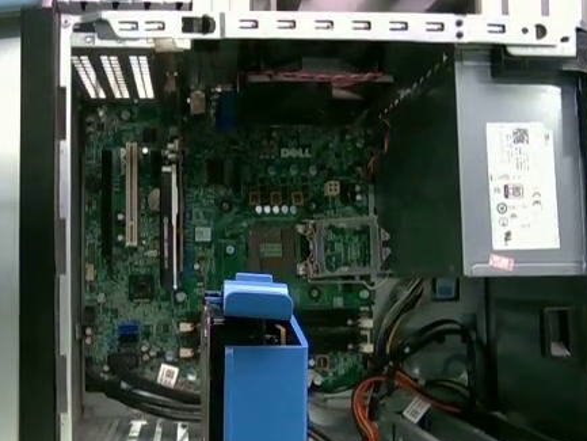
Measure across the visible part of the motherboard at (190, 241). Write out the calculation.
Real size ~ 24.9 cm
Opposite edges: (84, 241), (385, 241)
Apparent size = 385 - 84 = 301 px
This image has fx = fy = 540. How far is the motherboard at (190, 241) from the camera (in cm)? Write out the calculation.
Distance from the camera = focal length * real size / apparent size = 540 * 24.9 / 301 = 44.7 cm
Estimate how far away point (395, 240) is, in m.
0.424
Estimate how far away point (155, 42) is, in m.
0.344
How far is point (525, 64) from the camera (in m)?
0.321
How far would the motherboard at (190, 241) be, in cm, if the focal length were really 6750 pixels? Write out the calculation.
Distance from the camera = focal length * real size / apparent size = 6750 * 24.9 / 301 = 558.4 cm
